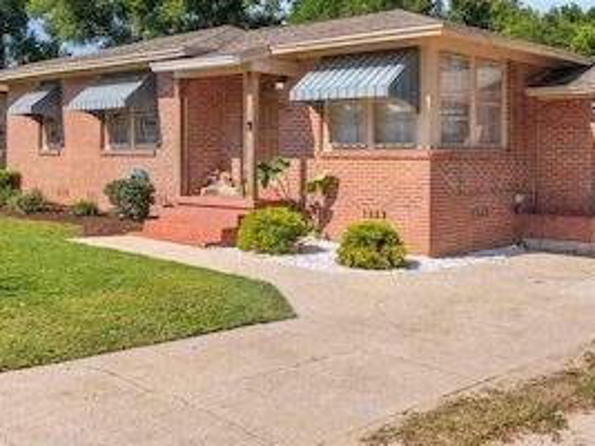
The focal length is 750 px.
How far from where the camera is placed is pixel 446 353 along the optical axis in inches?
265

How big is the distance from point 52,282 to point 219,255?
3.15m

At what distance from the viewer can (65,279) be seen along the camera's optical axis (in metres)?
10.1

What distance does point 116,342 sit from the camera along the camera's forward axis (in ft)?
23.5

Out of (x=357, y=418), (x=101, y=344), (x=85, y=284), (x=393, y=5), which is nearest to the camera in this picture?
(x=357, y=418)

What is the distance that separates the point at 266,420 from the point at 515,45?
950cm

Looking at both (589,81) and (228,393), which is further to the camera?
(589,81)

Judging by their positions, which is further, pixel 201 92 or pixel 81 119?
pixel 81 119

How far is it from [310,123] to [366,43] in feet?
6.97

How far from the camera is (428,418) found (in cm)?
510

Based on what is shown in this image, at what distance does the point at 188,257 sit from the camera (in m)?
12.3

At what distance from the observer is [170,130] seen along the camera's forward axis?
52.2ft

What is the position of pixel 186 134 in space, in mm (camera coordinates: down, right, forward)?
(-1828, -2196, 15693)

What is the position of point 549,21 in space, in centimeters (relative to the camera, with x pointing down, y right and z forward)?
(-1110, 1383, 3883)

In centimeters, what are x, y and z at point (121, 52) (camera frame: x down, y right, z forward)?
(-403, -402, 1808)

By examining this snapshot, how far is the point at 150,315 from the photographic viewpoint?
810cm

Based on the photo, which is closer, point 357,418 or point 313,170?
point 357,418

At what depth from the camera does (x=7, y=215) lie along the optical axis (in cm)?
1855

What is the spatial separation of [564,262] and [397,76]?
4103 mm

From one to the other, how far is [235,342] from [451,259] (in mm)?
5731

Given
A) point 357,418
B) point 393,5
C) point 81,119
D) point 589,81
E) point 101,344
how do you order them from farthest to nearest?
point 393,5
point 81,119
point 589,81
point 101,344
point 357,418

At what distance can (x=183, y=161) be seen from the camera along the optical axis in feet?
51.5

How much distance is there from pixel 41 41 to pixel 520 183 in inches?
1685
